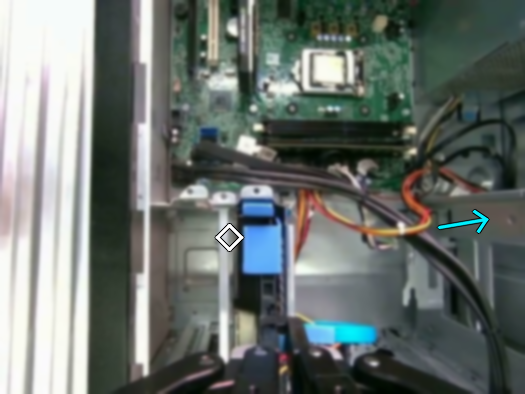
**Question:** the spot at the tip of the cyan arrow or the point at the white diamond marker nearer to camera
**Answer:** The point at the white diamond marker.

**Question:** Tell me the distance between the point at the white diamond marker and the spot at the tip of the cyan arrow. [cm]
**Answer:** Approx. 18.8 centimetres.

